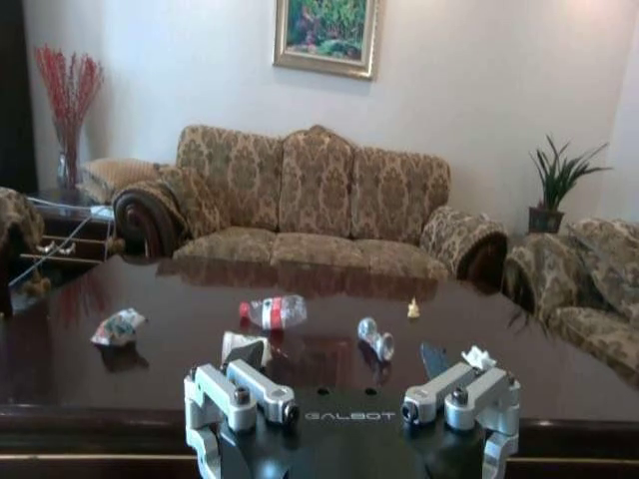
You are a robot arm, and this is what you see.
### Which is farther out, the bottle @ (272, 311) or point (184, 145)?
point (184, 145)

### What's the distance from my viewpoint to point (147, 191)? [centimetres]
approximately 177.1 cm

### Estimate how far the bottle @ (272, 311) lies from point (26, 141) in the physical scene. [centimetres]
approximately 261.9 cm

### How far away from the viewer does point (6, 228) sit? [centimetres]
approximately 124.3 cm

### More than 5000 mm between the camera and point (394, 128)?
no

